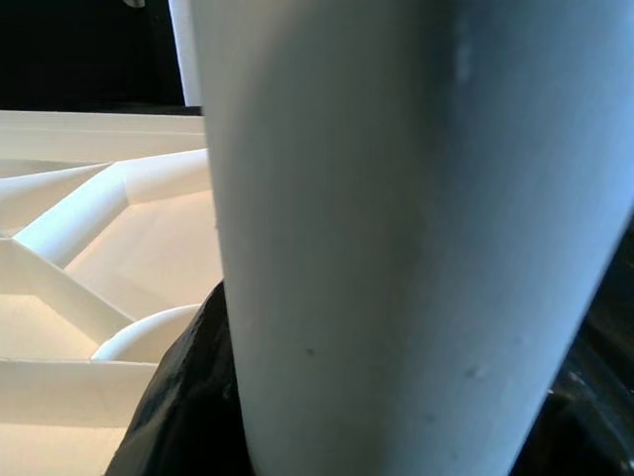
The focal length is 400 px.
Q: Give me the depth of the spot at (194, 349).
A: Its depth is about 6.3 cm.
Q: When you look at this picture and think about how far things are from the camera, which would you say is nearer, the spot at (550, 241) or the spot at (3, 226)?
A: Should be the spot at (550, 241).
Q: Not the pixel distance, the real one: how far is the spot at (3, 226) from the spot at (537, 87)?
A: It comes to 26.4 cm.
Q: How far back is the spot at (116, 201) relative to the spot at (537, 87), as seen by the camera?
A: Roughly 20.7 cm farther from the camera.
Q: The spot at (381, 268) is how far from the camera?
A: Looks like 4.8 cm.
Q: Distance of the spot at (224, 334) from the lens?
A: About 6.7 cm from the camera.
